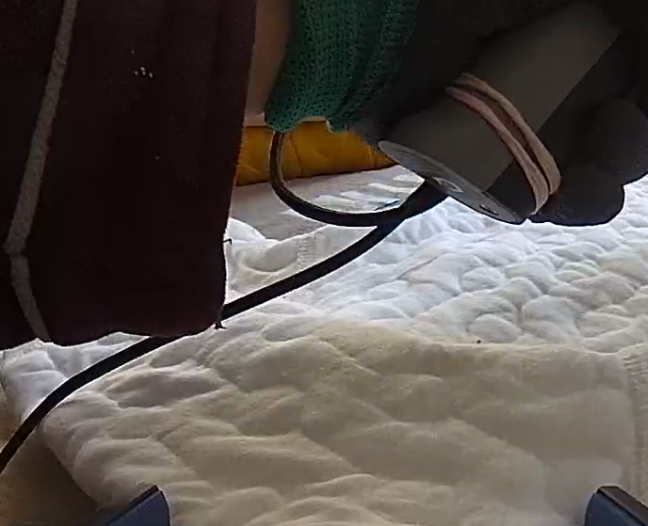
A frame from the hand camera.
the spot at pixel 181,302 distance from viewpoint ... 16.4 cm
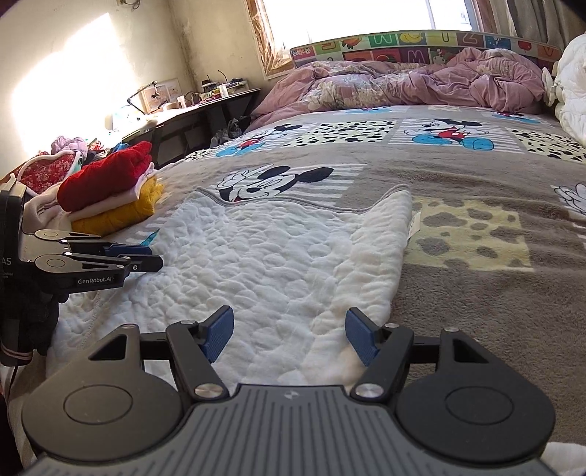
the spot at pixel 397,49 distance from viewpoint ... 113.7 cm
